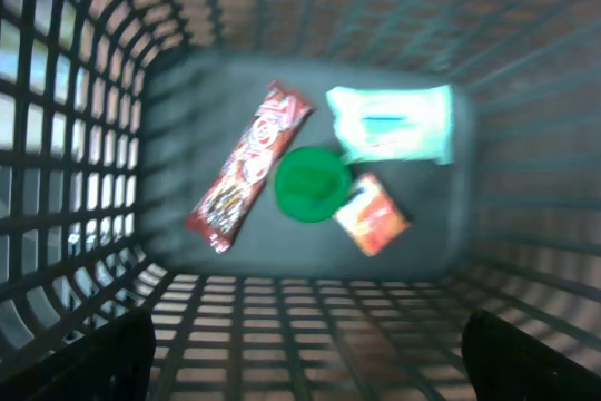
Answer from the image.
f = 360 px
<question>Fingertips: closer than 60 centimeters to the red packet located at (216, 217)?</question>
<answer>yes</answer>
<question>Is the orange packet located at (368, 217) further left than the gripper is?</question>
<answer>no</answer>
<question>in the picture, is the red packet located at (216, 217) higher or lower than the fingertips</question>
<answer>higher</answer>
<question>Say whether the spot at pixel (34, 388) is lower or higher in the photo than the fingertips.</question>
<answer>lower</answer>
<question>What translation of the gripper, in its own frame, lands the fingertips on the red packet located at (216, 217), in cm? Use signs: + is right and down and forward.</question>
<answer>(-9.0, 10.3, 24.8)</answer>
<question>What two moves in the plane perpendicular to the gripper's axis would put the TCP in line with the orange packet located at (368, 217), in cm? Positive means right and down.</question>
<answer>(6.4, 10.8)</answer>
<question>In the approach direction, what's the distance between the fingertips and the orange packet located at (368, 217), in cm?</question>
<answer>25.8</answer>
